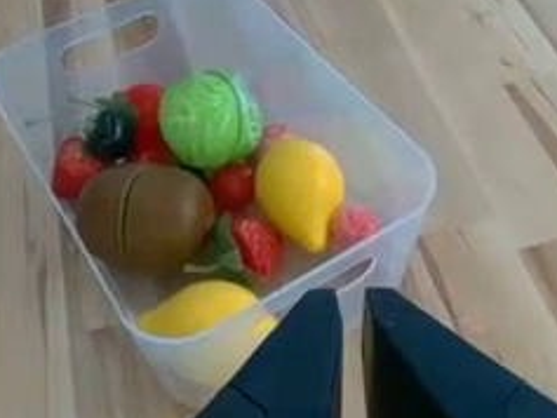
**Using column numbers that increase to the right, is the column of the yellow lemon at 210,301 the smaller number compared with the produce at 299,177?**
yes

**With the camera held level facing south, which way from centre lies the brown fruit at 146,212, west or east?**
east

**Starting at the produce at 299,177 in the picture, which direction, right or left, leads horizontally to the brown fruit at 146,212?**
left

